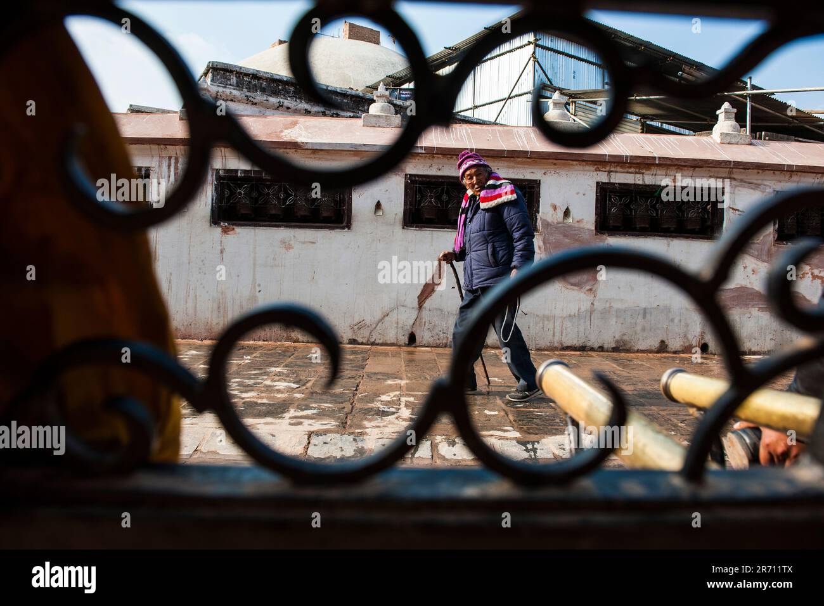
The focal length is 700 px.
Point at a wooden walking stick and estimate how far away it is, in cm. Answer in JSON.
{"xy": [461, 294], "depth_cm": 475.0}
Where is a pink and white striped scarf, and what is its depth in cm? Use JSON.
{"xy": [487, 201], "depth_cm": 450.9}
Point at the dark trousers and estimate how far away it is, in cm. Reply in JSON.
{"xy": [500, 328], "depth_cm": 437.6}
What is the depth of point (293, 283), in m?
6.544
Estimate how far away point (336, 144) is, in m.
6.373
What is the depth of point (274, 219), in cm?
654.7
